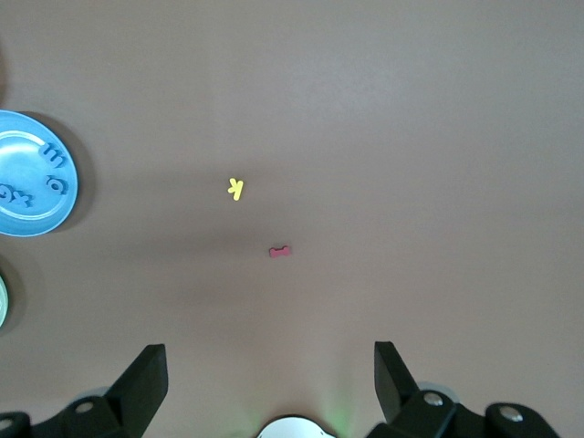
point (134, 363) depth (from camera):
0.13 metres.
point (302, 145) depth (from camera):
0.57 metres.
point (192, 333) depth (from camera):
0.66 metres.
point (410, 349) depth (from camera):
0.68 metres.
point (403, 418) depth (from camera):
0.10 metres.
